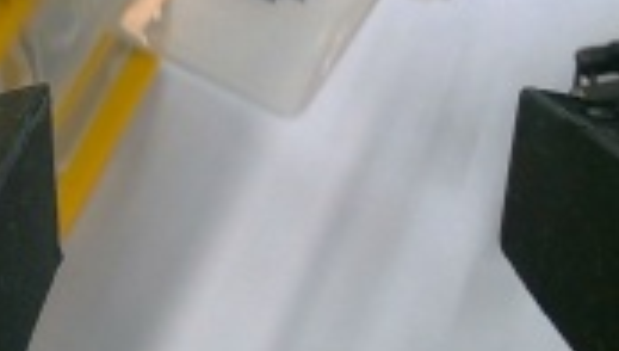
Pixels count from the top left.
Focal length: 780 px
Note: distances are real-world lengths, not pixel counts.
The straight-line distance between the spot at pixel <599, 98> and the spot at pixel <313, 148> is 15.5 cm.
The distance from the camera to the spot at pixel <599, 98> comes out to 42.8 cm.
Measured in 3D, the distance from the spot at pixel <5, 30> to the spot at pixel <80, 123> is 16.8 cm.
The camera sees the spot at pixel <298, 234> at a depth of 44.1 cm.
